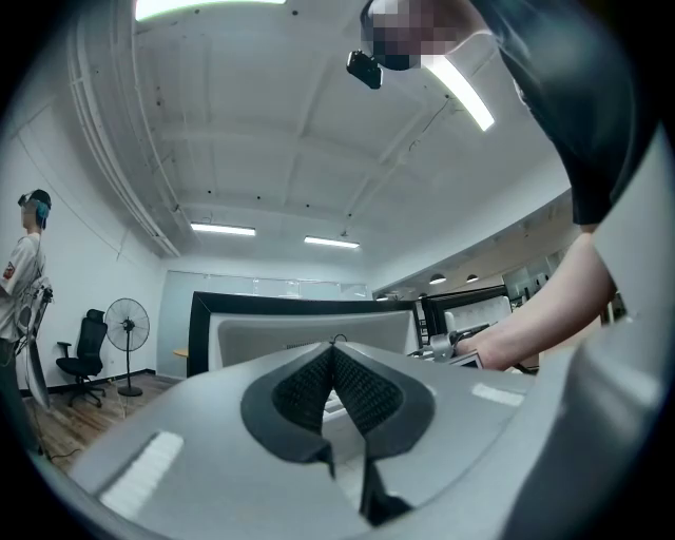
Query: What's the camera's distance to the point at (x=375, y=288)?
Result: 5.33 m
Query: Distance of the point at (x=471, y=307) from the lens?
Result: 0.34 m
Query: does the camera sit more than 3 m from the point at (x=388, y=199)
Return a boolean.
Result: true
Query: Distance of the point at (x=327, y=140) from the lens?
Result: 2.28 m
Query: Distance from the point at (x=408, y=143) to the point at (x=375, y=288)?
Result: 4.22 m
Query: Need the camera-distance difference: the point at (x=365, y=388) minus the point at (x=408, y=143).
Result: -2.22 m
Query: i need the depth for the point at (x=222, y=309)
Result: 0.15 m
